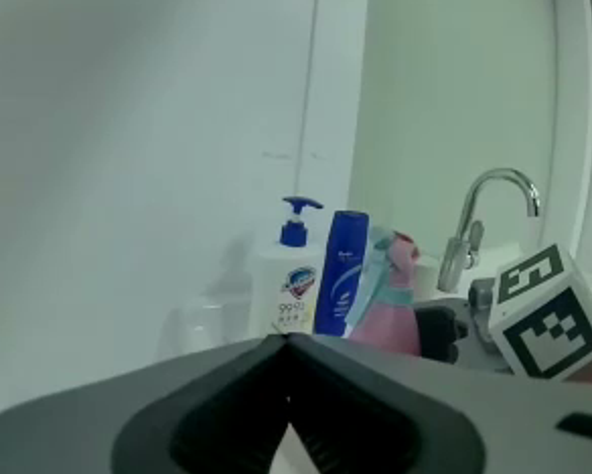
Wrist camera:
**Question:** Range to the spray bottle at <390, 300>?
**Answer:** 10.0 inches

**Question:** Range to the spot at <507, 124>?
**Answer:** 38.0 inches

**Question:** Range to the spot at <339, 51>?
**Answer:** 15.3 inches

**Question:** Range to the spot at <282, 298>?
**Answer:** 13.4 inches

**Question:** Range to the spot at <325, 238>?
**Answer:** 17.7 inches

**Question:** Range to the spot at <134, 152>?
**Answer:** 11.9 inches

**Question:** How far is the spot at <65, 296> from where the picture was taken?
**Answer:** 12.2 inches

